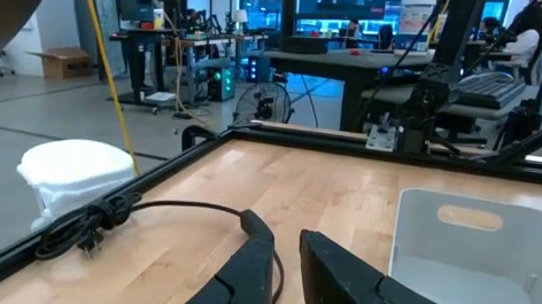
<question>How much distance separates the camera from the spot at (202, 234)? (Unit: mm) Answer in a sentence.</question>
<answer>Along the camera's viewing axis, the spot at (202, 234) is 438 mm out.</answer>
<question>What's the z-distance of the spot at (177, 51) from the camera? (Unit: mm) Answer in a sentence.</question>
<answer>The range from the camera to the spot at (177, 51) is 4007 mm.</answer>
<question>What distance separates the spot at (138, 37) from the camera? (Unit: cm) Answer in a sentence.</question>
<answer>The distance from the camera to the spot at (138, 37) is 393.2 cm.</answer>
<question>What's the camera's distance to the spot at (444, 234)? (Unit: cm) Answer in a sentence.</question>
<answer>Measured from the camera, the spot at (444, 234) is 40.0 cm away.</answer>
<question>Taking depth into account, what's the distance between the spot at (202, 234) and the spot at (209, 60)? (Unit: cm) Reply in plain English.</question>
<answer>Straight-line distance, the spot at (202, 234) to the spot at (209, 60): 401.5 cm.</answer>
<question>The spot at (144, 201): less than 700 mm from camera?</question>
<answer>yes</answer>
